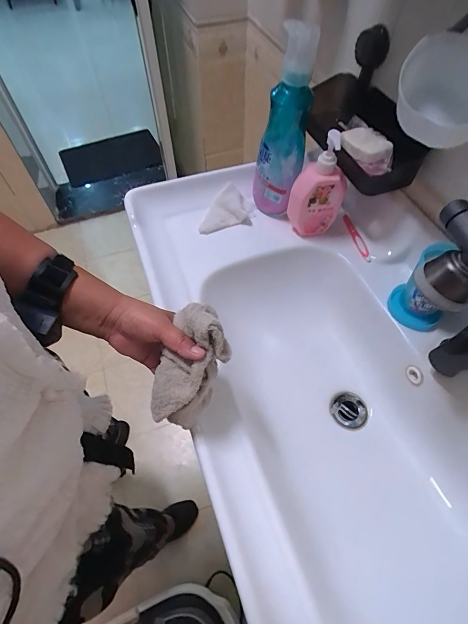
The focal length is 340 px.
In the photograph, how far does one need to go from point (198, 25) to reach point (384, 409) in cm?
110.5

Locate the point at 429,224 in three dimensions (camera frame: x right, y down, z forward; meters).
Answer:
(0.331, -0.149, 0.568)

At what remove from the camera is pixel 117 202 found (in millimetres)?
1867

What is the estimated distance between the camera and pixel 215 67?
1.032 m

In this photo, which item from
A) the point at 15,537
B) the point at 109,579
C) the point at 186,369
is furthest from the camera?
the point at 109,579

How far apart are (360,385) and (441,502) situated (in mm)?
193

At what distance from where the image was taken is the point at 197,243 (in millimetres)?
632

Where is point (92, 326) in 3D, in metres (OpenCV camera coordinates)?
(-0.160, 0.017, 0.380)

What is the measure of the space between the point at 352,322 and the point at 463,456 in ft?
0.801

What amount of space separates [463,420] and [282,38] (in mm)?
913

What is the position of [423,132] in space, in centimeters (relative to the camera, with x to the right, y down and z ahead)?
(24.3, -23.1, 43.0)

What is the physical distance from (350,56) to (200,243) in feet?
1.413

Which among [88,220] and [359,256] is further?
[88,220]

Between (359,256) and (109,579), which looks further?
(359,256)

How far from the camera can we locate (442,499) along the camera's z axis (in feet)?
1.527

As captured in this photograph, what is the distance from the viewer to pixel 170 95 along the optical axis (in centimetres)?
147.4

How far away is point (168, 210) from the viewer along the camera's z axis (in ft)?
2.179

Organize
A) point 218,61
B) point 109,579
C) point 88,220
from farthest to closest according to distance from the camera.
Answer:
1. point 88,220
2. point 218,61
3. point 109,579

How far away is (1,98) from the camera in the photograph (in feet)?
4.701

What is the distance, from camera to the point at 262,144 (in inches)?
23.13

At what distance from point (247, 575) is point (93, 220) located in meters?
1.799

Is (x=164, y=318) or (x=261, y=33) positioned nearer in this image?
(x=164, y=318)

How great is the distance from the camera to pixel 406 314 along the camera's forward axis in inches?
21.42
